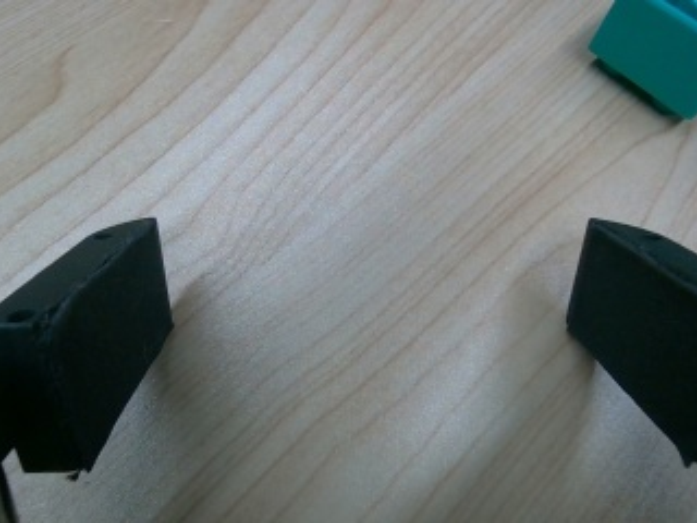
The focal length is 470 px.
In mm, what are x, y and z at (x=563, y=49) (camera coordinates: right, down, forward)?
(59, -59, 131)

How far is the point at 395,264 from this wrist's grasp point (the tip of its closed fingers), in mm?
10

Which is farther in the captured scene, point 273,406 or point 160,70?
point 160,70

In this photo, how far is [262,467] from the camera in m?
0.089

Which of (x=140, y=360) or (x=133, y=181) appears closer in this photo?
(x=140, y=360)

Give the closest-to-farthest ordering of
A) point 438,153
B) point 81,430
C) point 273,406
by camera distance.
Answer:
1. point 81,430
2. point 273,406
3. point 438,153

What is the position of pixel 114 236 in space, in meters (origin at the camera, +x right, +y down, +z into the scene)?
(-0.037, -0.004, 0.074)

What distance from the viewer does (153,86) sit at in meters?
0.121

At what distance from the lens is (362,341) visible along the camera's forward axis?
99 millimetres

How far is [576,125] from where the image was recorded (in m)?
0.121

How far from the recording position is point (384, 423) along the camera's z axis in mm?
93

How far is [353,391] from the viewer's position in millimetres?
95

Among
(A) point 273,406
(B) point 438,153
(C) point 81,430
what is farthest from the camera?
(B) point 438,153

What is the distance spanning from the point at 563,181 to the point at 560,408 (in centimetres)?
5.3

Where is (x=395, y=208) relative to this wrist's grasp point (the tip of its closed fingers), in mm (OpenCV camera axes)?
(8, -8, 3)

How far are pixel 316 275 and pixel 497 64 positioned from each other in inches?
3.04

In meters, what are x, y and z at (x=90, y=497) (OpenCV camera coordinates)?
(-0.048, 0.044, 0.085)

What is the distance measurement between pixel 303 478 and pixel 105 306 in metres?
0.049

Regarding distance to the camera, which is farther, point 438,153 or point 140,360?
point 438,153

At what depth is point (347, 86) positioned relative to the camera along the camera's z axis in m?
0.123

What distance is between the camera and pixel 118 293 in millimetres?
69

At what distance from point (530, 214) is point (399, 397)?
0.172ft

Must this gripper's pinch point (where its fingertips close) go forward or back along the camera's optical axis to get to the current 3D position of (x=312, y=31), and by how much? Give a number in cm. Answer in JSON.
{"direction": "forward", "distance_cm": 2.2}

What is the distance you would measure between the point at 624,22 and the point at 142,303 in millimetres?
122

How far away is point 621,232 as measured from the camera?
3.05 inches

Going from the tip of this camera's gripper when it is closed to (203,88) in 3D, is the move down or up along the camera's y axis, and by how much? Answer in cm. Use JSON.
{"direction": "up", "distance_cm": 4.0}

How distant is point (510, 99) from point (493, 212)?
3.4 centimetres
